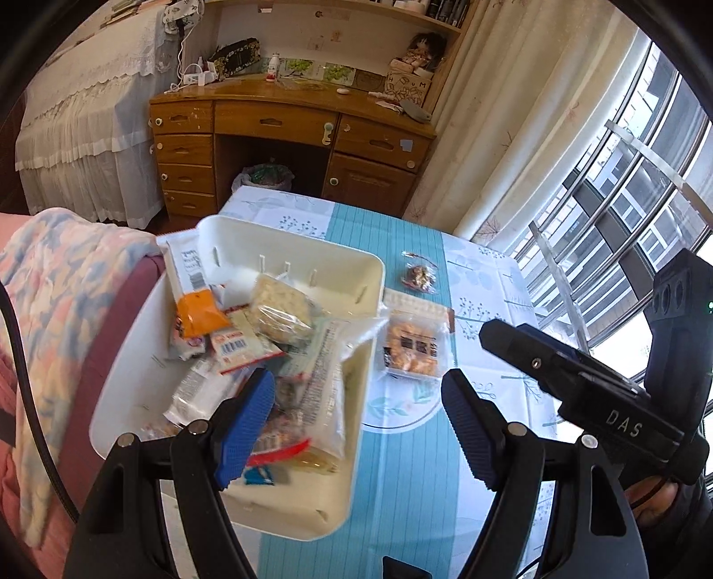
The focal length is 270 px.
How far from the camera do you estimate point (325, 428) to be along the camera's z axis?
20.8 centimetres

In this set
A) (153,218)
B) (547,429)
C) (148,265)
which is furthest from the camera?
(153,218)

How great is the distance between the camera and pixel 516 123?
0.371m

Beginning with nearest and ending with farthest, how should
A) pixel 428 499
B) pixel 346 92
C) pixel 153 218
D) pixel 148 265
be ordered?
pixel 428 499, pixel 148 265, pixel 346 92, pixel 153 218

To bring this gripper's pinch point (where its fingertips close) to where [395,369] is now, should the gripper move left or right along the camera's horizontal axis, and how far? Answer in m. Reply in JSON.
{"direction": "right", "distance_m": 0.049}

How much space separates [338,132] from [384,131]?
165 mm

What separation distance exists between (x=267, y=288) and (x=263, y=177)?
1190mm

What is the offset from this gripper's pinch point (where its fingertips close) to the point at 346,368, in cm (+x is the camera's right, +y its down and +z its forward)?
(-0.7, 3.0, 13.4)

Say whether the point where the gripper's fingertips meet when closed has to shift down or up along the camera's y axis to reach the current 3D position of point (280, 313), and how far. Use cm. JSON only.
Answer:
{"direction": "up", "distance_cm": 2.4}

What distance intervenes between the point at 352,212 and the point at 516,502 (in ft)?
1.741

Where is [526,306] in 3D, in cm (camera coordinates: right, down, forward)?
(36.3, 0.8, 50.2)

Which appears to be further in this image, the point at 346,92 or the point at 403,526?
the point at 346,92

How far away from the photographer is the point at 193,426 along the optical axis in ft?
0.236

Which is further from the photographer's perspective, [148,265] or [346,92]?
[346,92]

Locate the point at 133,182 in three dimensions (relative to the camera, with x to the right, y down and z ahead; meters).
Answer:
(-1.066, -0.576, 0.902)

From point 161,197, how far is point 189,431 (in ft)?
5.199

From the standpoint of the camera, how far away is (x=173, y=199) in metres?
1.088

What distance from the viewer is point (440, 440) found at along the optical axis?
0.310 m

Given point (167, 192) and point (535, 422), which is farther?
point (167, 192)

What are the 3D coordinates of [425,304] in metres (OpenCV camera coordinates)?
(0.108, 0.004, 0.412)

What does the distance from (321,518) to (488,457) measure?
234 millimetres

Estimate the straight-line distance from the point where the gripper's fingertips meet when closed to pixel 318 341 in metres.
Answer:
0.144

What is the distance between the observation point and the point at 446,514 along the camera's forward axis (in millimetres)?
252

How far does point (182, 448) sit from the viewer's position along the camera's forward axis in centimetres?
6.1

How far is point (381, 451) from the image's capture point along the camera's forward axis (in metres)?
0.288

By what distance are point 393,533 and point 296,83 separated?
130.3 centimetres

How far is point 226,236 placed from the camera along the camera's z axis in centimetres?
34.0
